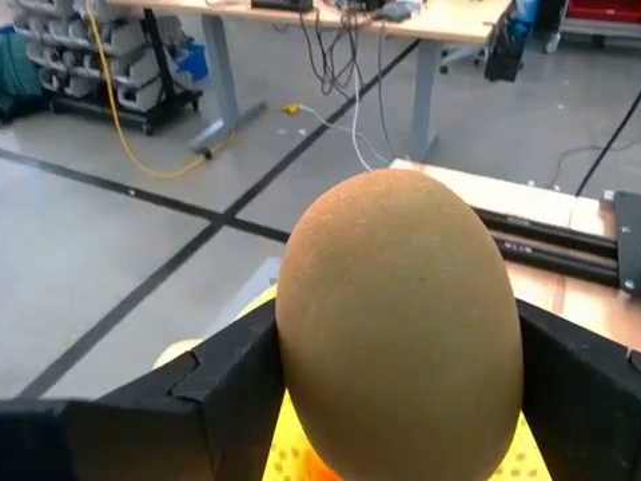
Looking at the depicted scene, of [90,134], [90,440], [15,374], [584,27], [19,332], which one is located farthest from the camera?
[584,27]

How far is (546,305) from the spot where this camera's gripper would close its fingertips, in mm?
442

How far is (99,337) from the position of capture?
1.616 meters

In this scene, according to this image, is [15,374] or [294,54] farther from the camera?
[294,54]

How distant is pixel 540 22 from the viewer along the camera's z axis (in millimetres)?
3567

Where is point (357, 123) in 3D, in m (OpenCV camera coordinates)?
(0.243, -0.751, 2.779)

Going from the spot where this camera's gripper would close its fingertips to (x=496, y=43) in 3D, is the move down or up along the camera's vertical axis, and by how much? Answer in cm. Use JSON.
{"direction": "up", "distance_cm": 82.1}

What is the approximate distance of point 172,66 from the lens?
2.920 metres

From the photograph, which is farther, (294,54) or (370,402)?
(294,54)

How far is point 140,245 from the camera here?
6.569 feet

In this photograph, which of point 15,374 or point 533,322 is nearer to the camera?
point 533,322

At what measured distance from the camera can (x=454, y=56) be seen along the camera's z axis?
3.410 metres

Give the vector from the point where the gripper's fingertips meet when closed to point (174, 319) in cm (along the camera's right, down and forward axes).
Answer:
(-55.9, 27.7, 155.1)

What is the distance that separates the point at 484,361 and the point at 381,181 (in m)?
0.036

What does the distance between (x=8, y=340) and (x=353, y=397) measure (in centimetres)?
194.8

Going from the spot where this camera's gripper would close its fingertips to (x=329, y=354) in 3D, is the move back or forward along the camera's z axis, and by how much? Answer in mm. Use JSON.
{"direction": "back", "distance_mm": 36}

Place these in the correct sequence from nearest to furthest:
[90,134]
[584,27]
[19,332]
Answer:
[19,332]
[90,134]
[584,27]

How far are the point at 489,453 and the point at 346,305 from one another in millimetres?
36

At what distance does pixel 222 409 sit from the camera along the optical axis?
2.61 inches

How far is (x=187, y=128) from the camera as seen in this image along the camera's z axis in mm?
2853

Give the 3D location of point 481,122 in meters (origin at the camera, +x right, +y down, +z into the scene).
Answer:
(1.045, -0.765, 2.718)

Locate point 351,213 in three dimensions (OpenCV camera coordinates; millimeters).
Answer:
(6, -5, 75)

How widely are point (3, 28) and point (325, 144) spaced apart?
222.8 centimetres

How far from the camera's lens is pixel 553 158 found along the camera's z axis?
2.346 metres

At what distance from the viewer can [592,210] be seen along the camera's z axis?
0.597 metres

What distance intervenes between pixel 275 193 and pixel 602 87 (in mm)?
2650

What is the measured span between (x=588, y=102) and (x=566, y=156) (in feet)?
2.848
